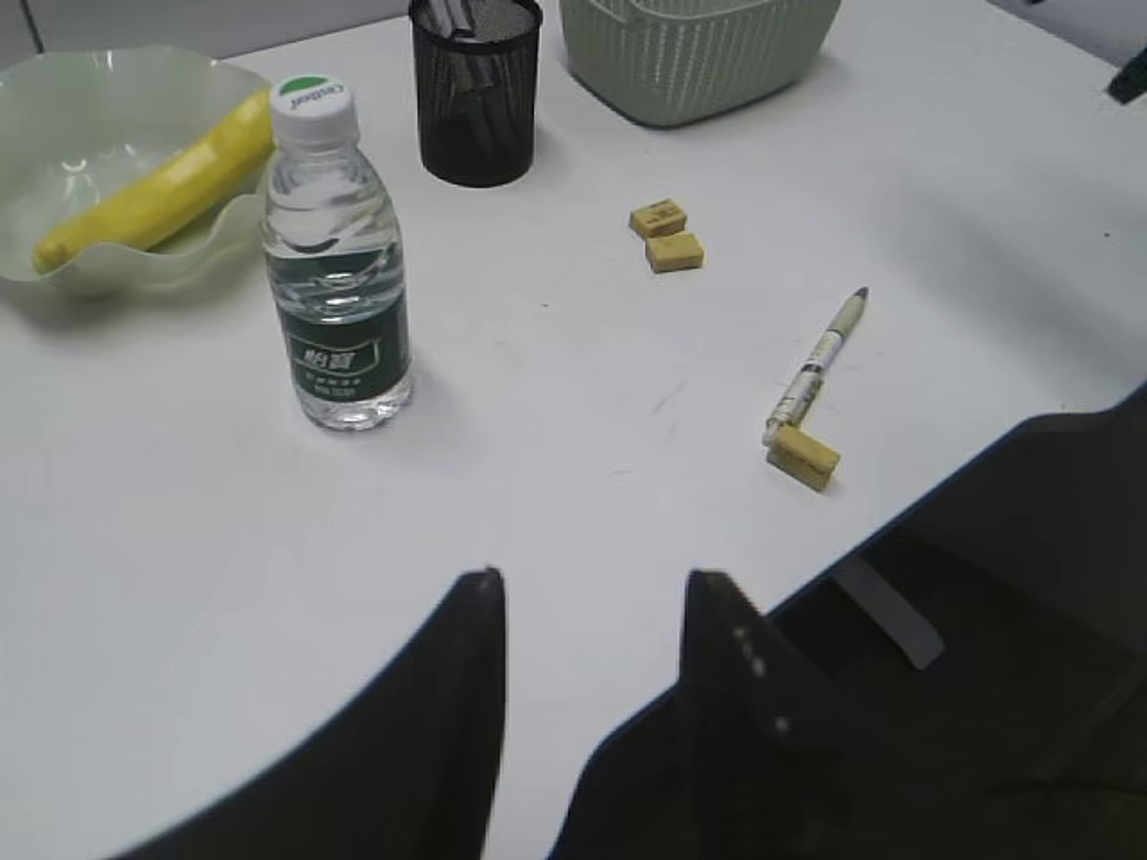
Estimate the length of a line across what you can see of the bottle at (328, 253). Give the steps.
Real span ≈ 5.3 cm
Edge pixels: (268, 262), (399, 243)
Span in the image = √((399 − 268)² + (262 − 243)²) = 132 px
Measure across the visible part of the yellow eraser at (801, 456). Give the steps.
Real span ≈ 3.1 cm
Edge pixels: (775, 441), (830, 474)
Span in the image = √((830 − 775)² + (474 − 441)²) = 64 px
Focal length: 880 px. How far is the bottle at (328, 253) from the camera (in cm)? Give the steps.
Depth = focal length × real span ÷ span in the image = 880 × 5.3 ÷ 132 = 35.3 cm
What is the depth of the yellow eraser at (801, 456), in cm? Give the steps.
Depth = focal length × real span ÷ span in the image = 880 × 3.1 ÷ 64 = 42.6 cm
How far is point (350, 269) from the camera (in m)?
0.362
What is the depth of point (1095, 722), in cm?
107.8
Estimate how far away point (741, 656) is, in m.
0.092
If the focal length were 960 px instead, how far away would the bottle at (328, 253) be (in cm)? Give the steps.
Depth = focal length × real span ÷ span in the image = 960 × 5.3 ÷ 132 = 38.5 cm
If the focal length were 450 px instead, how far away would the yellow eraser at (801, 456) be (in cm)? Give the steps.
Depth = focal length × real span ÷ span in the image = 450 × 3.1 ÷ 64 = 21.8 cm
